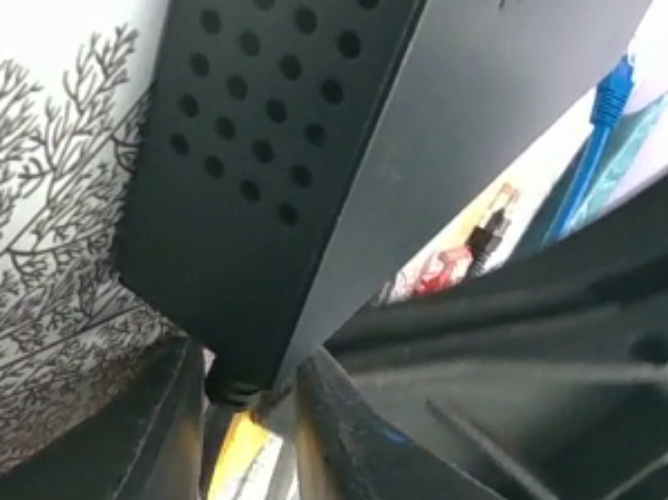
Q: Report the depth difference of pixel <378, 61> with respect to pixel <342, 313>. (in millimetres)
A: about -36mm
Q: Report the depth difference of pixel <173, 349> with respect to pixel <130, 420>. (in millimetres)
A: about 30mm
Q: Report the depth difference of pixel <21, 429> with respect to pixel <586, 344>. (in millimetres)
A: about -76mm
